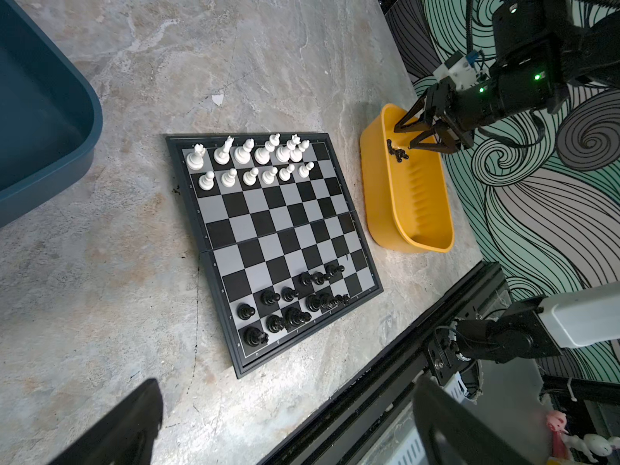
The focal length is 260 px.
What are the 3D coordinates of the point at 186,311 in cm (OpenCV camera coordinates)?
(-12.8, 7.7, 25.8)

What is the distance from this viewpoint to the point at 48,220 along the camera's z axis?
0.690 ft

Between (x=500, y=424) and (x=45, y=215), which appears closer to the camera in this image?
(x=45, y=215)

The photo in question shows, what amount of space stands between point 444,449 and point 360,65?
646 mm

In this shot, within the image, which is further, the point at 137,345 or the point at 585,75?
the point at 585,75

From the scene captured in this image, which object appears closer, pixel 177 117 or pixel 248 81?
pixel 177 117

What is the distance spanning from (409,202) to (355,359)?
31.5 cm

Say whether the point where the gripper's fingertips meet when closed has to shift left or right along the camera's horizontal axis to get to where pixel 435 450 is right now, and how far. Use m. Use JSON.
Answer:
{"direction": "right", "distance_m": 0.048}

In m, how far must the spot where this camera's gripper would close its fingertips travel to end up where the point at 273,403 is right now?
0.23

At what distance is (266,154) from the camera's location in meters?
0.34

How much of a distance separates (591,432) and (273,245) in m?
0.85

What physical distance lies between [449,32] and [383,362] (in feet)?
2.46

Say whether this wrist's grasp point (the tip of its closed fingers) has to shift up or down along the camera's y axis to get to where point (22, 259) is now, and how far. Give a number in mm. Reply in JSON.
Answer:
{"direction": "up", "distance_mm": 33}

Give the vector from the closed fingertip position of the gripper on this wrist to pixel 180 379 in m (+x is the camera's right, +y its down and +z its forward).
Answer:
(-0.116, 0.081, 0.147)

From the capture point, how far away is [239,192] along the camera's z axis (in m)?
0.31

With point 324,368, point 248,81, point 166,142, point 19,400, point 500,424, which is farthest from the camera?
point 500,424

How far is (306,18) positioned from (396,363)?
23.67 inches

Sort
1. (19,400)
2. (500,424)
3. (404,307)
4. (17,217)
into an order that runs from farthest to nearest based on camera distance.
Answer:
(500,424)
(404,307)
(17,217)
(19,400)

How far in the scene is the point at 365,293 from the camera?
0.39 meters

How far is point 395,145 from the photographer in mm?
548

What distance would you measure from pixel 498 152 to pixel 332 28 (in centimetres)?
47.9

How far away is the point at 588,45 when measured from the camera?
1.031 feet

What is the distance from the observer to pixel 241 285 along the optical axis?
0.915 feet

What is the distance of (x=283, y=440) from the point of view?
28.9cm

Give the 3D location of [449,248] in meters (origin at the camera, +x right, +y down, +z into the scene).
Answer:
(0.241, 0.027, 0.481)

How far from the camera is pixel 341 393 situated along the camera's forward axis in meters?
0.36

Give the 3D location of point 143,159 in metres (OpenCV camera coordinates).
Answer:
(-0.183, -0.074, 0.271)
